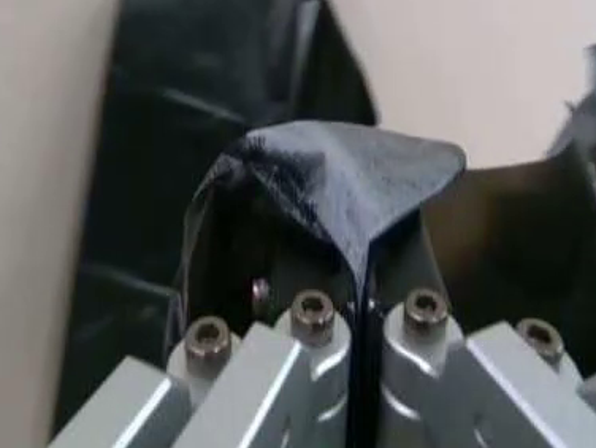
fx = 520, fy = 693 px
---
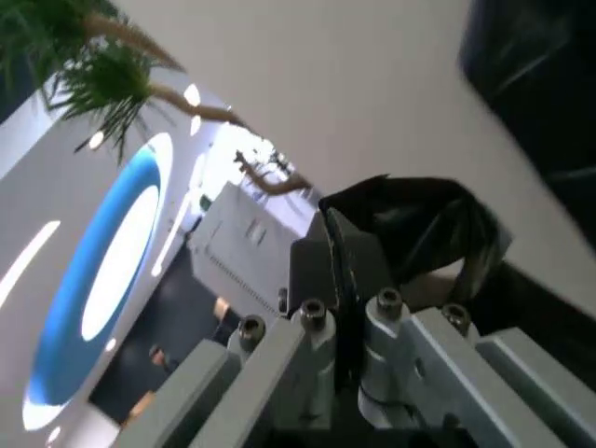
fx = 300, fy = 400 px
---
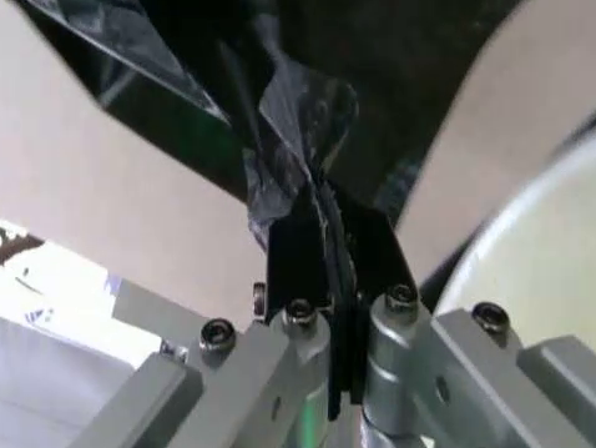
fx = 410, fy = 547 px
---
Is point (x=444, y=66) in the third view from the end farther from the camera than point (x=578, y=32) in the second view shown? Yep.
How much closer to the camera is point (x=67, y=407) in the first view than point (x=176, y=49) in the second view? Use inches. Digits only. 13.1
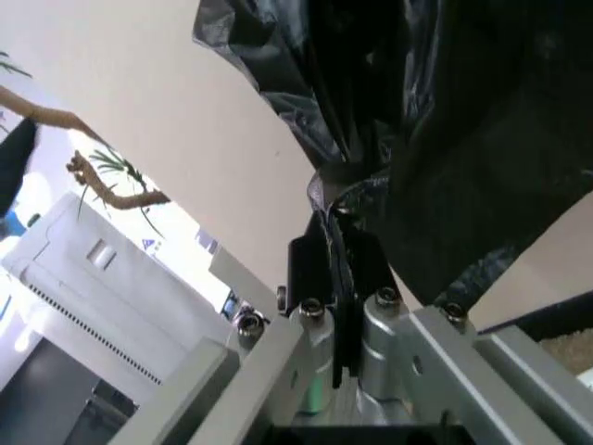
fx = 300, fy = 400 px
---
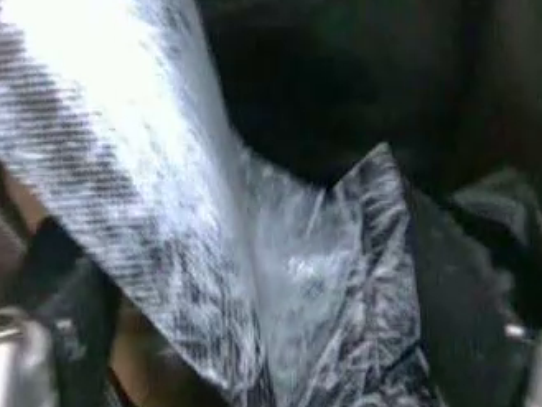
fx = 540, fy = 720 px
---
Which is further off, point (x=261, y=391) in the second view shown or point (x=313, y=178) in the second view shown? point (x=313, y=178) in the second view shown
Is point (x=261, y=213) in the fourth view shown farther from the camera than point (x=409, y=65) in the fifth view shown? Yep.
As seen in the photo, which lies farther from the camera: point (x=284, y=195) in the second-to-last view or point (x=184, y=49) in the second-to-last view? point (x=284, y=195) in the second-to-last view
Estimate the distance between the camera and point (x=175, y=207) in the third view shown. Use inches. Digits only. 23.4
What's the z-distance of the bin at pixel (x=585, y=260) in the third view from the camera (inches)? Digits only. 9.6
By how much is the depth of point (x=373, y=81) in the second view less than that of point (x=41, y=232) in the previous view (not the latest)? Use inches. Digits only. 21.9
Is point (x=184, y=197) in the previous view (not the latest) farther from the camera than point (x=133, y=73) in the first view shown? Yep.
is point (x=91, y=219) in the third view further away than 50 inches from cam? Nope.
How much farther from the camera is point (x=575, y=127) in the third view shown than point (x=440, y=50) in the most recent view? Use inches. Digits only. 12.4
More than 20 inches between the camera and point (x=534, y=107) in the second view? Nope.
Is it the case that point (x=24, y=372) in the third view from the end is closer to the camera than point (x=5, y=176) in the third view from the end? Nope.
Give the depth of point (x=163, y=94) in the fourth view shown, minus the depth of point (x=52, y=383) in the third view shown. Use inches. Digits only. -25.1
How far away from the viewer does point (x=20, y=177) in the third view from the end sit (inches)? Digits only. 22.8
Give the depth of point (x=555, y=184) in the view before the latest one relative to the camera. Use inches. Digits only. 9.5
